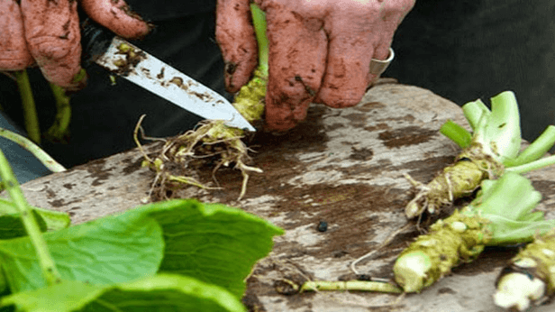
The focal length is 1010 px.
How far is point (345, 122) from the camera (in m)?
0.520
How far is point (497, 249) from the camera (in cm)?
42.5
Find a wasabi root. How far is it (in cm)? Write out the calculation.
Position in the image: (214, 132)
Opposite edges: (162, 198), (265, 22)
Apparent size = sqrt((265 - 162)^2 + (198 - 22)^2) = 204 px
Actual size: about 9.8 cm
Depth = focal length * actual size / apparent size = 1010 * 9.8 / 204 = 48.5 cm
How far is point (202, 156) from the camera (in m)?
0.488
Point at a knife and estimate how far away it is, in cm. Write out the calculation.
Position in the image: (157, 76)
Opposite edges: (83, 34), (254, 130)
Apparent size = sqrt((254 - 83)^2 + (130 - 34)^2) = 196 px
Actual size: about 9.3 cm
Depth = focal length * actual size / apparent size = 1010 * 9.3 / 196 = 47.9 cm
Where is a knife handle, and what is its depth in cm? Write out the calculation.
Position in the image: (94, 39)
Opposite edges: (89, 17), (94, 61)
Apparent size = sqrt((94 - 89)^2 + (61 - 17)^2) = 44 px
Actual size: about 2.1 cm
Depth = focal length * actual size / apparent size = 1010 * 2.1 / 44 = 48.2 cm
